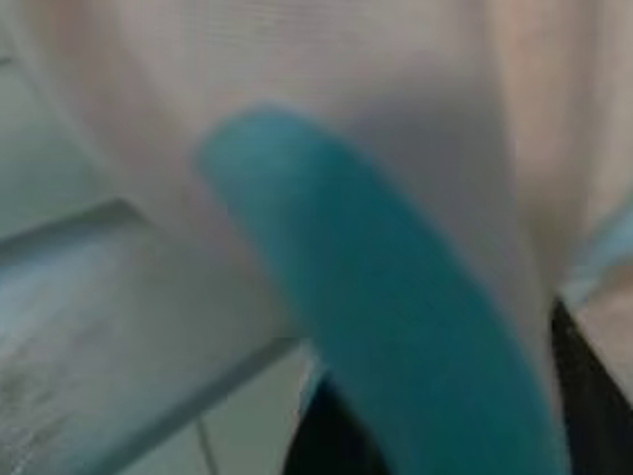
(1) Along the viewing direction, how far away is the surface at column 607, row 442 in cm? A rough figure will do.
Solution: Its depth is about 7cm.
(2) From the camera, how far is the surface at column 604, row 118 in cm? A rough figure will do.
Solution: Roughly 8cm.
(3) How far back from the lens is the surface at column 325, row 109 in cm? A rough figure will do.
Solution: Roughly 7cm.
